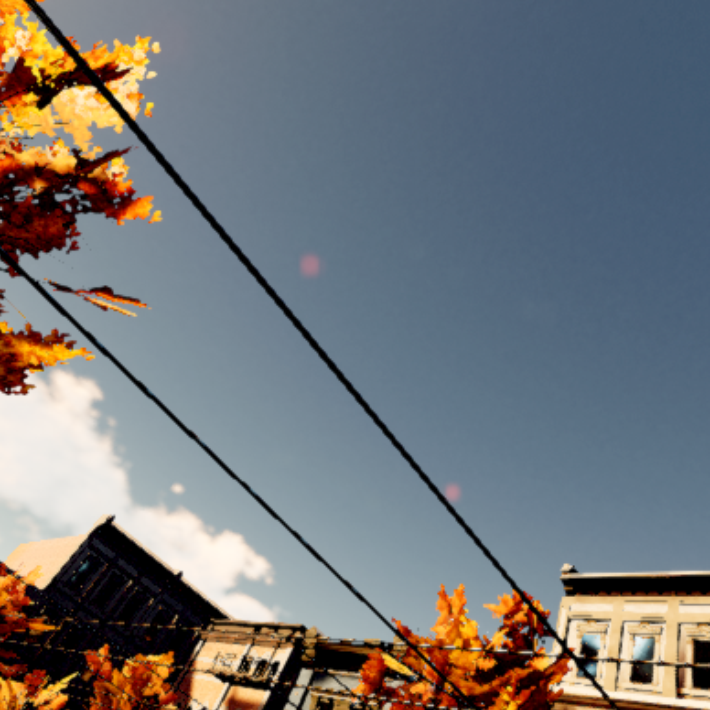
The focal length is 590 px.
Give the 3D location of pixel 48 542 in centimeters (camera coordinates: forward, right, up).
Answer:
(3706, -1887, -1189)

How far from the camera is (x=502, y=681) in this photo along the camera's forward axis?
43.9ft

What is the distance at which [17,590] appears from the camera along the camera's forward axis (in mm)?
19973

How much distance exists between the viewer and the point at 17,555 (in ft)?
128

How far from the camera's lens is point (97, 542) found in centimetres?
3063

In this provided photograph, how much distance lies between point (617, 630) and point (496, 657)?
200 inches

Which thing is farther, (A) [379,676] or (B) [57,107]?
(A) [379,676]

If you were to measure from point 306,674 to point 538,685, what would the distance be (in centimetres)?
1202

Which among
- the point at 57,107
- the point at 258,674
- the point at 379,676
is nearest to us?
the point at 57,107

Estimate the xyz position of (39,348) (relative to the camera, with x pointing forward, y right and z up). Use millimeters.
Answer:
(6884, -3518, 28)

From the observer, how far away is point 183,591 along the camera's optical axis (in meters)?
32.7

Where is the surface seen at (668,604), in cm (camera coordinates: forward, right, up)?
(1613, 928, -739)

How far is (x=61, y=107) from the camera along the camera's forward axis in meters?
7.75

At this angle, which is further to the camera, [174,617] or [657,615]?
[174,617]

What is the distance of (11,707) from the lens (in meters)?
20.2

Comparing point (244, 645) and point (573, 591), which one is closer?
point (573, 591)

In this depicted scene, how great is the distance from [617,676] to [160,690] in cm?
1662

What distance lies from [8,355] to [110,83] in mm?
3663

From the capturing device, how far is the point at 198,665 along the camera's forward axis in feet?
93.2

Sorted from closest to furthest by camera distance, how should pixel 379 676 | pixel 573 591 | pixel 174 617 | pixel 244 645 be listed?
pixel 379 676 < pixel 573 591 < pixel 244 645 < pixel 174 617

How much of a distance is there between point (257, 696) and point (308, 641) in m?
3.60

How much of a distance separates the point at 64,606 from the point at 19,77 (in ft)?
93.3

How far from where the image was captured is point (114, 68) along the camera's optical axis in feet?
24.5
